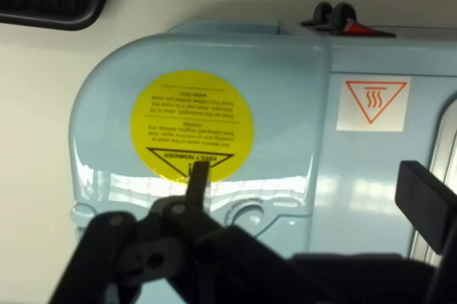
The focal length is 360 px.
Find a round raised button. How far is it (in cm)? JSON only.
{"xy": [248, 216], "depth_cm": 21.5}
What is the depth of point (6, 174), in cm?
45.0
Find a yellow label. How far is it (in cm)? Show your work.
Position in the image: (191, 122)
Endpoints: (129, 129), (253, 123)
Apparent span = sqrt((253 - 129)^2 + (129 - 123)^2) = 124 px
Physical span ≈ 6.9 cm
Depth = focal length * physical span / apparent span = 360 * 6.9 / 124 = 20.0 cm
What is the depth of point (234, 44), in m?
0.182
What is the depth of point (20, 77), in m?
0.406
